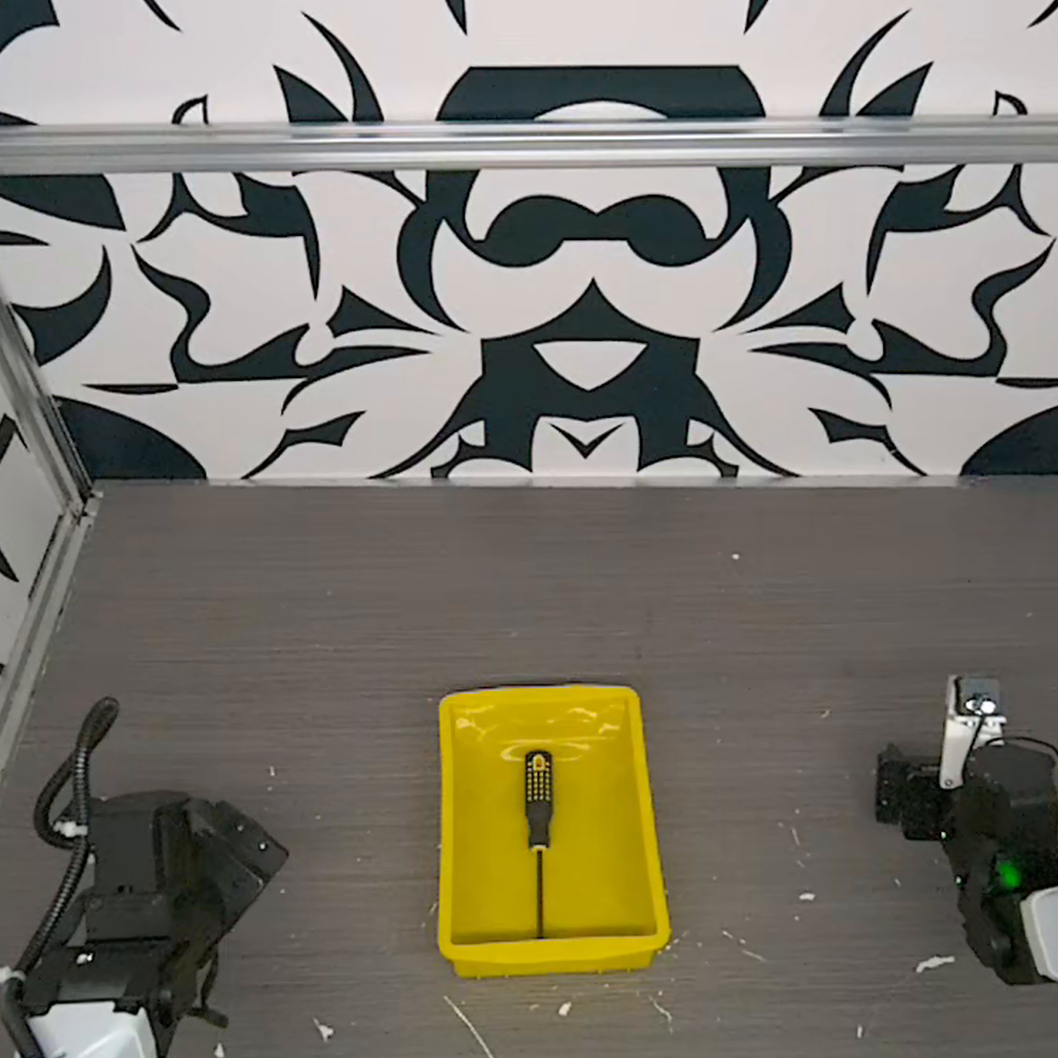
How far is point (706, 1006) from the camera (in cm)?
87.4
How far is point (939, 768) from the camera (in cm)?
87.3
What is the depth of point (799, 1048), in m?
0.856
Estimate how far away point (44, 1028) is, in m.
0.566
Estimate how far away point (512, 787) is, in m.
0.994
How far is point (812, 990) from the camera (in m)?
0.872
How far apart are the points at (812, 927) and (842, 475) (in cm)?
57.8
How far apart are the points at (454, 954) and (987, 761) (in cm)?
41.8
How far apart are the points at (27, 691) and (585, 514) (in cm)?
62.3
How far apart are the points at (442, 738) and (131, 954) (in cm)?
35.8
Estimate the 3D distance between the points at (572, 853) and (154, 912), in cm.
39.3
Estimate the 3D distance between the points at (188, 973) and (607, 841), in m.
0.403
